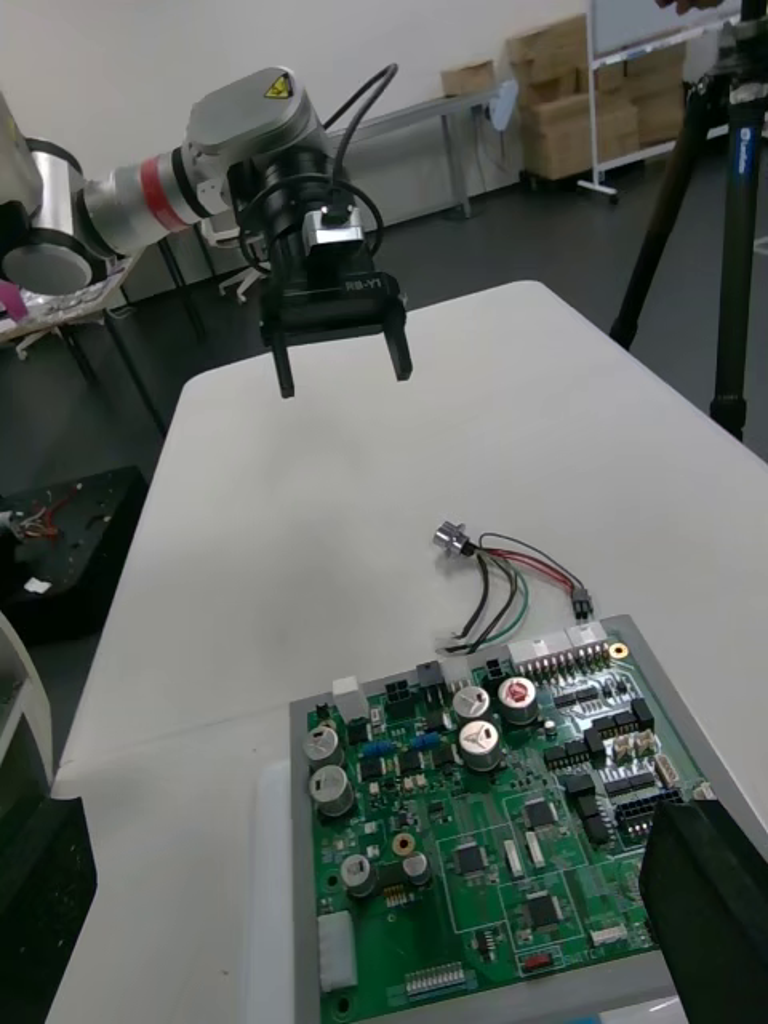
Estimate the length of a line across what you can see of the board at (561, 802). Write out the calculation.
Actual size ≈ 16.9 cm
Edge pixels: (314, 861), (699, 770)
Size in the image = √((699 − 314)² + (861 − 770)²) = 396 px
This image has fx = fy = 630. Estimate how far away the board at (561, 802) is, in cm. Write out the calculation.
Depth = focal length × actual size ÷ size in the image = 630 × 16.9 ÷ 396 = 26.9 cm
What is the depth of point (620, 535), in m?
0.601
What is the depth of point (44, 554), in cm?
200.9
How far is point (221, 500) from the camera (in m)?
0.843
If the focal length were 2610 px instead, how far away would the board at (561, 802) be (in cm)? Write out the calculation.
Depth = focal length × actual size ÷ size in the image = 2610 × 16.9 ÷ 396 = 111.4 cm
